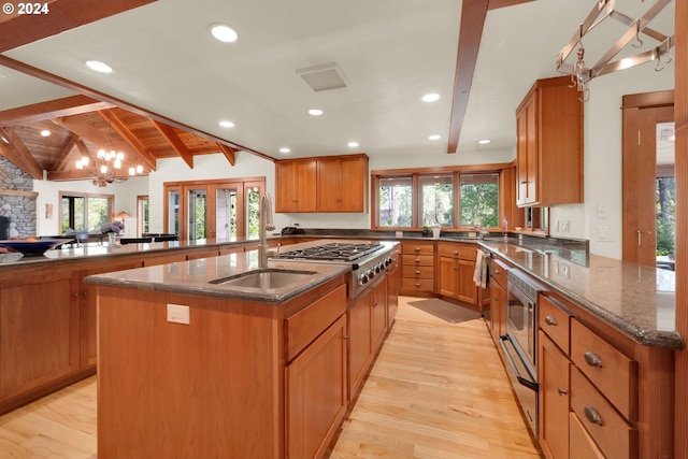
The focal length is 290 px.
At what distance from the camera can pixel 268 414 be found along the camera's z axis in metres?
1.03

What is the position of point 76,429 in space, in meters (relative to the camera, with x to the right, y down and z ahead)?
(-1.53, 1.14, 1.67)

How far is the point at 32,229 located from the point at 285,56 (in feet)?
32.3

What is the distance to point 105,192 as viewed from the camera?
31.2ft

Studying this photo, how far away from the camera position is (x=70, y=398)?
77.1 inches

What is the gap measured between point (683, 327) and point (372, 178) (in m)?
4.91

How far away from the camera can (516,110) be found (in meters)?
3.03

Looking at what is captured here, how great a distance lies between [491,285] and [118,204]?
1136 cm

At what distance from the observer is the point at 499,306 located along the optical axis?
8.07ft

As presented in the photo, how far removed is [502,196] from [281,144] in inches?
143

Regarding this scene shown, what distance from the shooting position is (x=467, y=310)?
3.99 m

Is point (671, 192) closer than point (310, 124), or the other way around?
point (671, 192)

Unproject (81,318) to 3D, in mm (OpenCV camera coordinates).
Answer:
(-1893, 643, 2102)

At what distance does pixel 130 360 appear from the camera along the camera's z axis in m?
1.23

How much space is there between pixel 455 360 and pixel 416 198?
10.8 feet

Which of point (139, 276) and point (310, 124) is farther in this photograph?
point (310, 124)

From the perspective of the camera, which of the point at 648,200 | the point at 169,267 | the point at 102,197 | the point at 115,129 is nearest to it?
the point at 169,267

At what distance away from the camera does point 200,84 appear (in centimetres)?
257

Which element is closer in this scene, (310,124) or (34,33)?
(34,33)

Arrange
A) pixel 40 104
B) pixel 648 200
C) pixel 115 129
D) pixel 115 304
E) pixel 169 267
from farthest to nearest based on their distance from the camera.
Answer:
pixel 115 129, pixel 40 104, pixel 648 200, pixel 169 267, pixel 115 304

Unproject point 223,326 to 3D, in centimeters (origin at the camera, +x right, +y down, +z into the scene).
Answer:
(-45, 36, 109)

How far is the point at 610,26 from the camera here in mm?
1749

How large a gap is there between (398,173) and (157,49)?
3.96m
